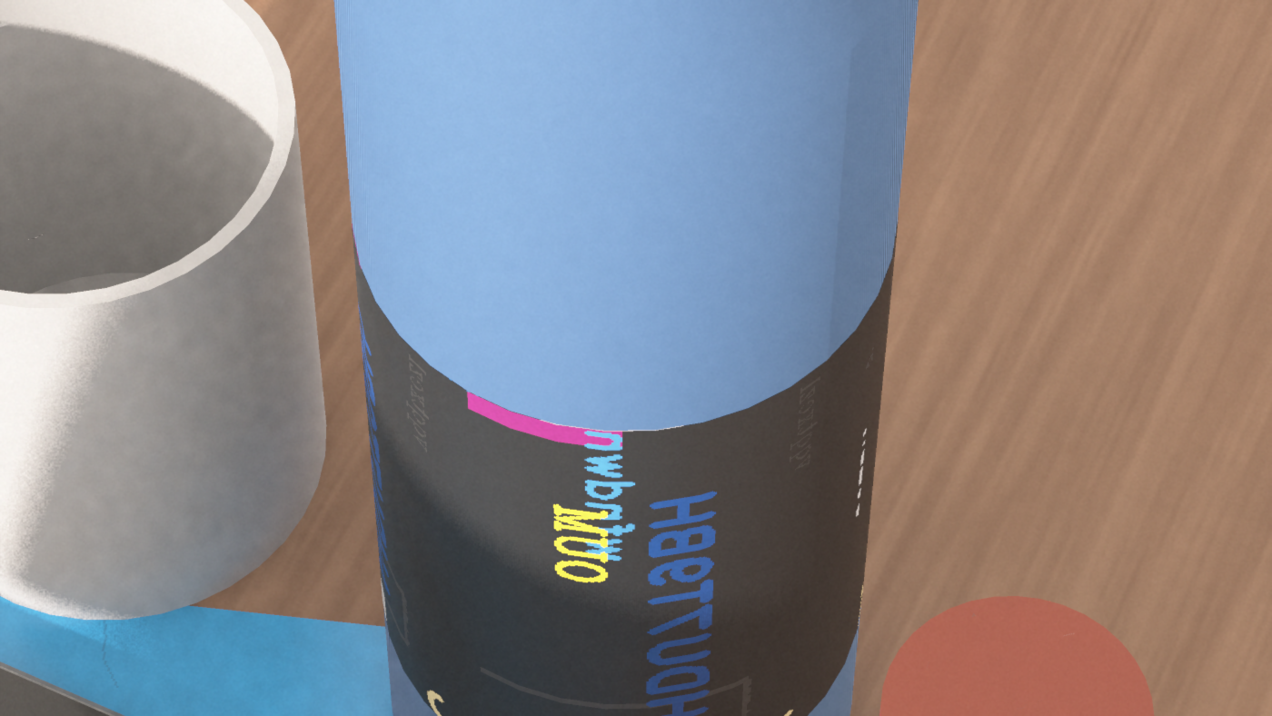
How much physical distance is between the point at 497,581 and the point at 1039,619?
24.6 cm

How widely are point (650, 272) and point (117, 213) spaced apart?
245mm

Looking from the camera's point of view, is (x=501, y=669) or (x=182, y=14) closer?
(x=501, y=669)

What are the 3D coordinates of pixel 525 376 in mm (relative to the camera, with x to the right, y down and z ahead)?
(-17, 3, 655)

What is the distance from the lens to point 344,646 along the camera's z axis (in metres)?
0.820

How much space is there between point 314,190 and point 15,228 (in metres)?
0.069

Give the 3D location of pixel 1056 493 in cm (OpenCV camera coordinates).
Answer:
(8.3, 2.7, 84.1)

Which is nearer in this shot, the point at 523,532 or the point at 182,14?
the point at 523,532

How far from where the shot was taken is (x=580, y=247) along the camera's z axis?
0.624m

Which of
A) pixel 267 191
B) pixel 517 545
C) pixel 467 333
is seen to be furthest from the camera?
pixel 267 191

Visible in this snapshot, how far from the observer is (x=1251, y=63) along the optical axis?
0.903 m

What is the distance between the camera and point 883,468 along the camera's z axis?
0.844m

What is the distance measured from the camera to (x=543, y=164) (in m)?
0.609

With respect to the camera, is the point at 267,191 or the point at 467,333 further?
the point at 267,191

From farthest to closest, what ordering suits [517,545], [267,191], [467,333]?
1. [267,191]
2. [517,545]
3. [467,333]

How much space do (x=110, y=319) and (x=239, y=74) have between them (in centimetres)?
6.9

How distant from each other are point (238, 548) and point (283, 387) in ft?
0.131

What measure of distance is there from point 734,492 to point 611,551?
23 millimetres

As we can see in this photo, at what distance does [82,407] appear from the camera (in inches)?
30.04

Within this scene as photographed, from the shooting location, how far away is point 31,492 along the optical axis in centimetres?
78.8

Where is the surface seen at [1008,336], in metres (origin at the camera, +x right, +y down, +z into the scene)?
(0.075, -0.004, 0.863)

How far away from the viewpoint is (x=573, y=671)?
0.724 metres

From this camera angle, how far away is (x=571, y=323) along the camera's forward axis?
2.100 ft
